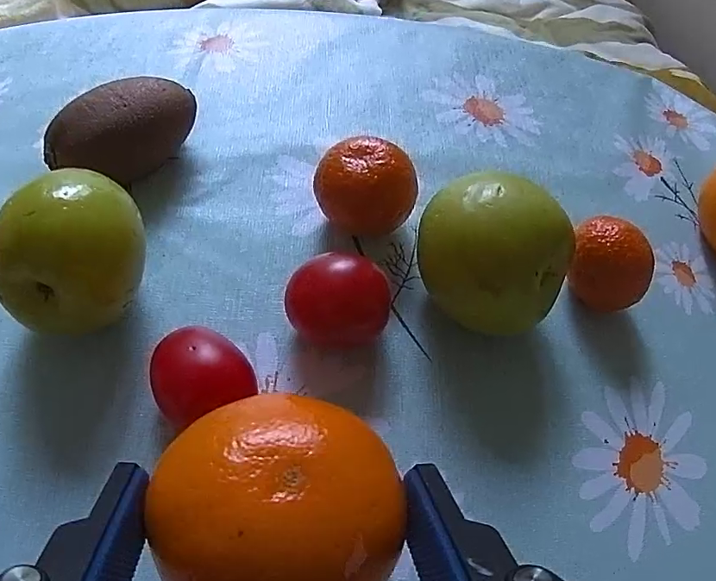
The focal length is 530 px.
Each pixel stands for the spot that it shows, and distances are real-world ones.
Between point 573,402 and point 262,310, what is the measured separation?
0.378 feet

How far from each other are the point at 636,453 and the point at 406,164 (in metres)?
0.13

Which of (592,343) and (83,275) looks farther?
(592,343)

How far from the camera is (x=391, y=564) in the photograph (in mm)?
101

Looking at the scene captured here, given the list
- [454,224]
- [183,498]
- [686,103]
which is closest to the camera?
[183,498]

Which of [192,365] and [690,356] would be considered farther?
[690,356]

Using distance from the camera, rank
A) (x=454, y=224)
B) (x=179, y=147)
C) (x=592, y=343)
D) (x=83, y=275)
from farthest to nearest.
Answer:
(x=179, y=147), (x=592, y=343), (x=454, y=224), (x=83, y=275)

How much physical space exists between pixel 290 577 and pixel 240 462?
0.081 ft

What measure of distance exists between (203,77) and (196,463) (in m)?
0.21

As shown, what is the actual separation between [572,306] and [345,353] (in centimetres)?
9.4

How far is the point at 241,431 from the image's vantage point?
103mm

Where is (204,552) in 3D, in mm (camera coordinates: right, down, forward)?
(-27, 49, 87)

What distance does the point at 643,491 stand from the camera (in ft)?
0.53

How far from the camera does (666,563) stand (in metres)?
0.15

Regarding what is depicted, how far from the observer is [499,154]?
0.24m

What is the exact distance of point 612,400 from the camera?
17.8 cm

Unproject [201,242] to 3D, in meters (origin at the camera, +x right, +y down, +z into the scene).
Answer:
(-0.058, -0.019, 0.192)

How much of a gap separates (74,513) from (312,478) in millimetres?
90

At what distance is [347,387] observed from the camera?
16.8 cm

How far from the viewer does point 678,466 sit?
0.547 ft

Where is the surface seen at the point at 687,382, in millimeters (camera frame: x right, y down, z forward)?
(139, 33, 187)

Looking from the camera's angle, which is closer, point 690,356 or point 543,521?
point 543,521

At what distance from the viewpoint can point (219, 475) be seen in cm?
9.4
